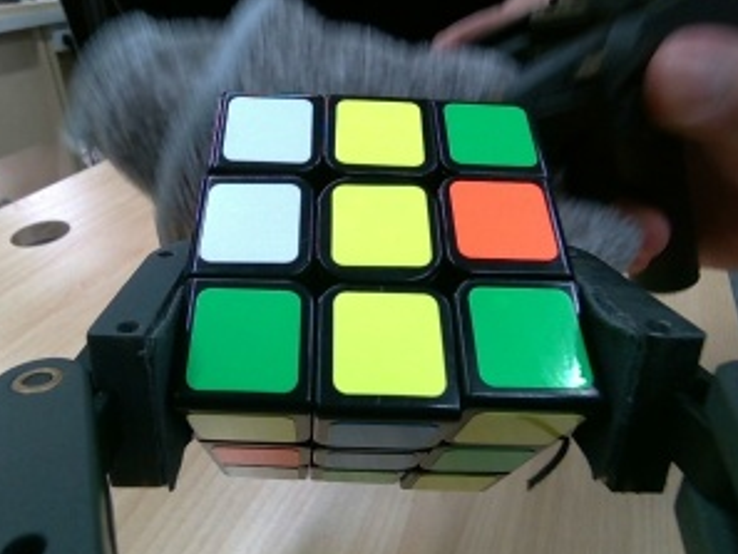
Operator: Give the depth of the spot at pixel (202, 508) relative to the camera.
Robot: The spot at pixel (202, 508) lies at roughly 22.9 centimeters from the camera.
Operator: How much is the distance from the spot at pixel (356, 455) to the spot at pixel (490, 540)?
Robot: The distance from the spot at pixel (356, 455) to the spot at pixel (490, 540) is 16.3 centimeters.
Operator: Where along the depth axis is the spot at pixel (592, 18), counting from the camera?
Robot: Relative to the camera, the spot at pixel (592, 18) sits at a depth of 16.2 centimeters.
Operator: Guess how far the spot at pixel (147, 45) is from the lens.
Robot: The distance from the camera to the spot at pixel (147, 45) is 13.3 centimeters.
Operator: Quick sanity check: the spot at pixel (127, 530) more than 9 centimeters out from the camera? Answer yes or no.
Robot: yes
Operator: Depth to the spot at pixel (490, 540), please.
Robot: The range from the camera to the spot at pixel (490, 540) is 22.5 centimeters.
